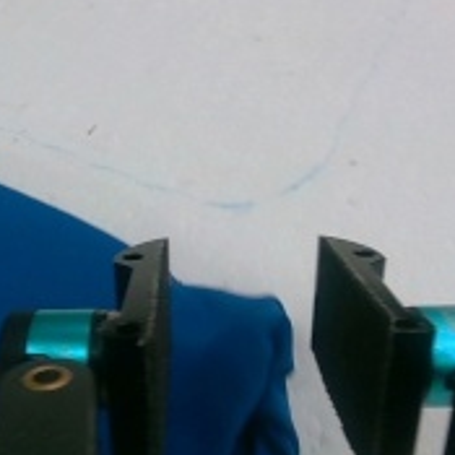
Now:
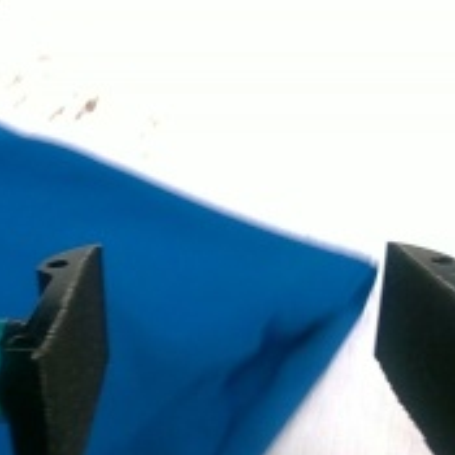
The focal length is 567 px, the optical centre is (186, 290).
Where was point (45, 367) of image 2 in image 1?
on the gripper
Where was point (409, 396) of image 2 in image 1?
on the gripper
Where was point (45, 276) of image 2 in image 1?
on the gripper
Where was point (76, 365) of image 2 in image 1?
on the gripper
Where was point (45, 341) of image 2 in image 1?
on the gripper
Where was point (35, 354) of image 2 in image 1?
on the gripper
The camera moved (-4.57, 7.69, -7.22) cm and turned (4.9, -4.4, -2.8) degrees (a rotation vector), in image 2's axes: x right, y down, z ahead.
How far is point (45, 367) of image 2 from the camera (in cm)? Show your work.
In image 1: it moves with the camera, so can't triangulate
Depth by eye ≈ 7.8 cm
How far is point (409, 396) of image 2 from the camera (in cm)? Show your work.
In image 1: it moves with the camera, so can't triangulate
Depth by eye ≈ 10.0 cm
